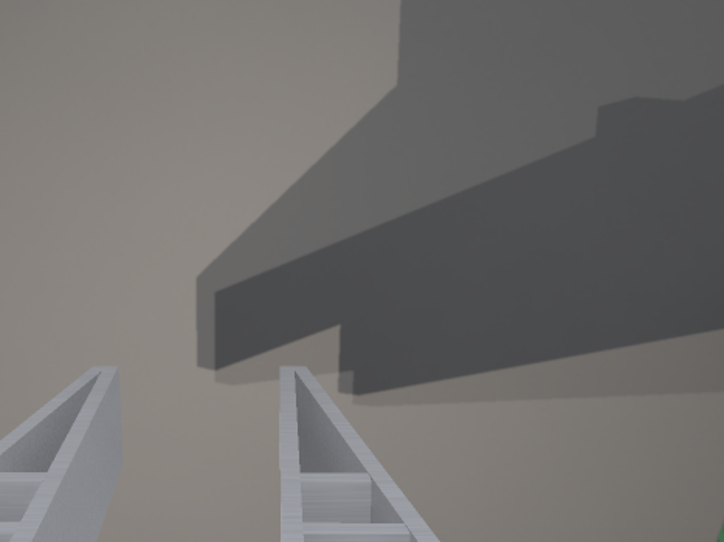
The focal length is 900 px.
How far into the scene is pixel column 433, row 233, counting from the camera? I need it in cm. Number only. 12.3
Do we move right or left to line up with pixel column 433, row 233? right
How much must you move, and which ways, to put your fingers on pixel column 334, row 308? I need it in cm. right 1.8, up 1.0, forward 1.5
